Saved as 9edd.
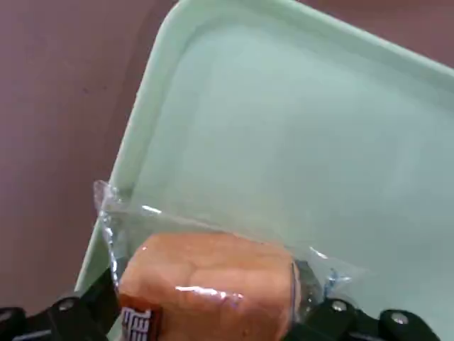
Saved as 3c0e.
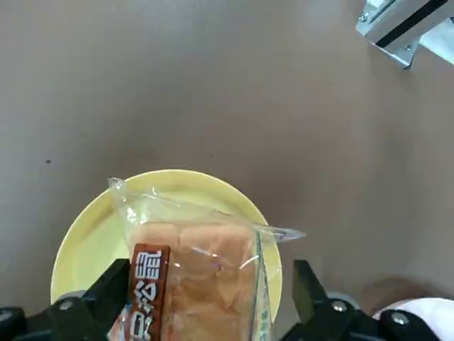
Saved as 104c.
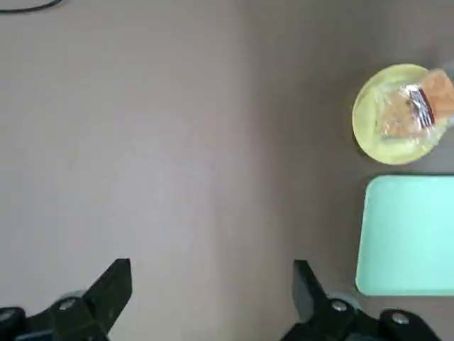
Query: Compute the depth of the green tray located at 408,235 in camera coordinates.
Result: Roughly 58.1 cm.
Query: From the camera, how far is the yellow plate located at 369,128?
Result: 53.5 cm.
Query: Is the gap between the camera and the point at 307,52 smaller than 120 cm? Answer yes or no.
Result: yes
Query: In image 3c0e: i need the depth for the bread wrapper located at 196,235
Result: Depth: 14.6 cm.
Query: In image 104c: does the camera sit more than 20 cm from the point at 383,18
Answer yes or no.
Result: yes
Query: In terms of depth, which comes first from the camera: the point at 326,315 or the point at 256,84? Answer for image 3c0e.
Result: the point at 326,315
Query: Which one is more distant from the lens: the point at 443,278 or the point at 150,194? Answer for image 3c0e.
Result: Looks like the point at 443,278.
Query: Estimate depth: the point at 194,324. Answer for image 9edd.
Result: About 10.3 cm.
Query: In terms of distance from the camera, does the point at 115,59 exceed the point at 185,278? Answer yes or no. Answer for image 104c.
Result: no
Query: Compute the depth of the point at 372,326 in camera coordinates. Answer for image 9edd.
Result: The camera is 9.3 cm from the point at 372,326.
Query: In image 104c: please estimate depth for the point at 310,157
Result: 54.8 cm.
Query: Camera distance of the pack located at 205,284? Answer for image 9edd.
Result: Close to 10.5 cm.
